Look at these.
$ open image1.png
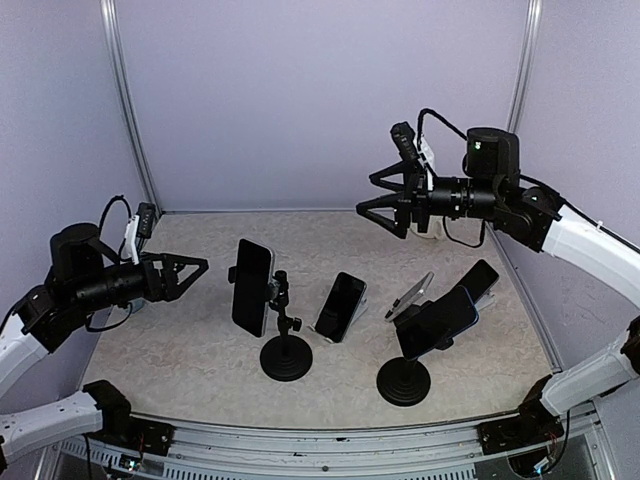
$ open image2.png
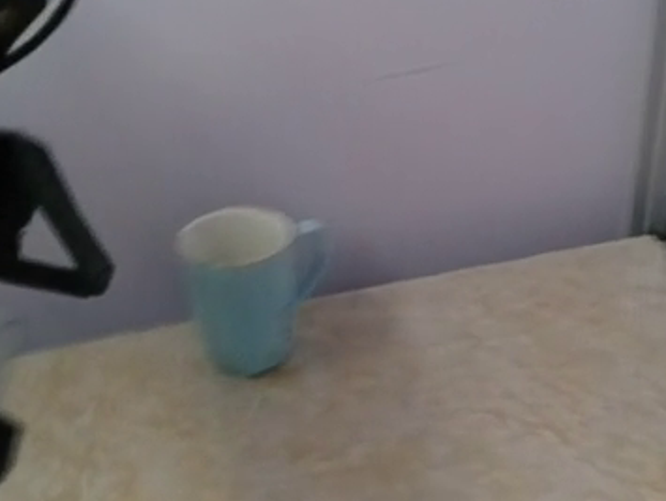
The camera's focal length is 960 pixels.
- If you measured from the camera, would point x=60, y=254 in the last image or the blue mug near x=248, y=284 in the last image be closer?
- the blue mug near x=248, y=284 in the last image
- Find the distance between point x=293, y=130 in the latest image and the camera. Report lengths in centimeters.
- 80.2 cm
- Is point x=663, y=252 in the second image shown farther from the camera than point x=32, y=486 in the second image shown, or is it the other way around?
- point x=663, y=252 in the second image shown
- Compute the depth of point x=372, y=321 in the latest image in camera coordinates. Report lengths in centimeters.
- 79.5 cm
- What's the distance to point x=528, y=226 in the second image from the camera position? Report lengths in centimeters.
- 92.0 cm
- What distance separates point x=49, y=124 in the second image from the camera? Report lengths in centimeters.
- 74.0 cm
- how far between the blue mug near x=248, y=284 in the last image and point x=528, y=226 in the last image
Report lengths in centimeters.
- 35.0 cm
